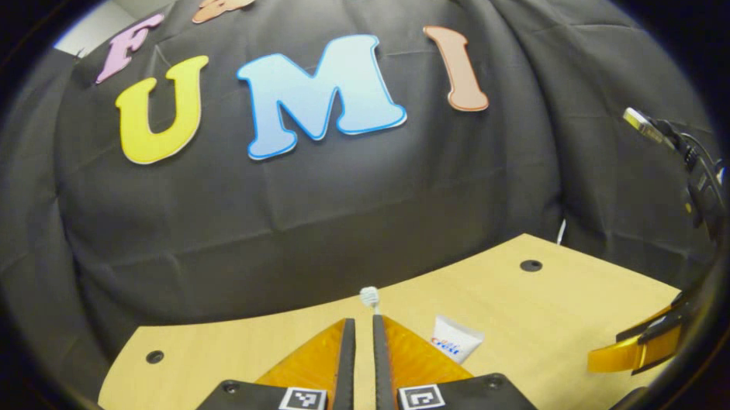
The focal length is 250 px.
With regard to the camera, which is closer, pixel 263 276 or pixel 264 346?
pixel 264 346

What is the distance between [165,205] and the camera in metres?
0.396

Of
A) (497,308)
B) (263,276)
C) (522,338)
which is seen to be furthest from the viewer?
(263,276)

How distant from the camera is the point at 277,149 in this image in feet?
1.445

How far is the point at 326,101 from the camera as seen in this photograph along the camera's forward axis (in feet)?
1.456

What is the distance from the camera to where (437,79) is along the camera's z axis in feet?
1.514

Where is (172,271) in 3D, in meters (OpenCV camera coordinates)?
(-0.428, 0.163, 0.412)

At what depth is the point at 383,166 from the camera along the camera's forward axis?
0.494 meters

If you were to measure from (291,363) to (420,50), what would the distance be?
630 mm

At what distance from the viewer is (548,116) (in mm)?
568

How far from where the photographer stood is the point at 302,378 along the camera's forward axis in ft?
0.230

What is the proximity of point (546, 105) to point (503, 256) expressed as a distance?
54.1cm

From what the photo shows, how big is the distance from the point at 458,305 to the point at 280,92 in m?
0.574

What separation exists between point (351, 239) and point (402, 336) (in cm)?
39.4

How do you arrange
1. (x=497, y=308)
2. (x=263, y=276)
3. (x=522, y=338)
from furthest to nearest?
(x=263, y=276)
(x=497, y=308)
(x=522, y=338)

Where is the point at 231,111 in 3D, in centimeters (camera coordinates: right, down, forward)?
(-26.1, -21.3, 40.9)

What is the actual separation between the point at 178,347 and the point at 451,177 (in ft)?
2.408

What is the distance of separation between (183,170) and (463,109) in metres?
0.617

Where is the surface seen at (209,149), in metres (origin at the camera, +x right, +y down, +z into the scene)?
(-0.305, -0.129, 0.409)

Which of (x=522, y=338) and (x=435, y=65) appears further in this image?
(x=435, y=65)

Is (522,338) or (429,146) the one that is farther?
(429,146)

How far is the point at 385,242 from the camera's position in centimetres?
51.5

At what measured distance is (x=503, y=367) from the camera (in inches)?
9.36
